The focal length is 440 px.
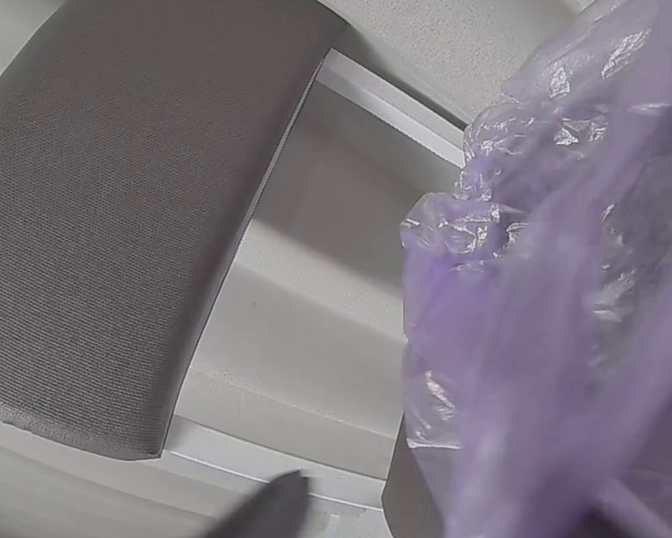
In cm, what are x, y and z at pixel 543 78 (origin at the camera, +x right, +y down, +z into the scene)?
(13.6, -12.8, 25.4)

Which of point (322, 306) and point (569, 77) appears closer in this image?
point (569, 77)

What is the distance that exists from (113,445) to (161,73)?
24.9 cm

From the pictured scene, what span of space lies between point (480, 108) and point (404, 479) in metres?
0.34

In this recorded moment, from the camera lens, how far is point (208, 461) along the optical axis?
11.57 inches

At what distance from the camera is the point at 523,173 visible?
0.855 feet

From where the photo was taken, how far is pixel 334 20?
1.159 ft

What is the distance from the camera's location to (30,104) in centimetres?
25.8

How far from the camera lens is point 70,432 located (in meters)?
0.24

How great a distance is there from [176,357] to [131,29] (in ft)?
0.78

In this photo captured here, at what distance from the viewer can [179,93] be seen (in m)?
0.30

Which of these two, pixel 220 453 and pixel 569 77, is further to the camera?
pixel 220 453

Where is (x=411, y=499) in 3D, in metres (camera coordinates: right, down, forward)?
(0.050, 0.164, 0.288)

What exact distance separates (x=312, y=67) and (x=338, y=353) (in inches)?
13.92

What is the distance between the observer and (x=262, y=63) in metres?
0.32

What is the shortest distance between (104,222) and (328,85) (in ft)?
0.80

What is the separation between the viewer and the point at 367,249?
1.536 feet

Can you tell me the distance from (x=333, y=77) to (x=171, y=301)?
255 mm

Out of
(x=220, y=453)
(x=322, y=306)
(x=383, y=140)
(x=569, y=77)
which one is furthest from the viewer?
(x=322, y=306)

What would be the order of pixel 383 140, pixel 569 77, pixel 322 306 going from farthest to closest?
1. pixel 322 306
2. pixel 383 140
3. pixel 569 77

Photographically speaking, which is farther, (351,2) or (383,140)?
(383,140)

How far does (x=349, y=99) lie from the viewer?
41.3 centimetres

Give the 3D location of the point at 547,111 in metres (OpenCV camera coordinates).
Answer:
(0.136, -0.103, 0.253)
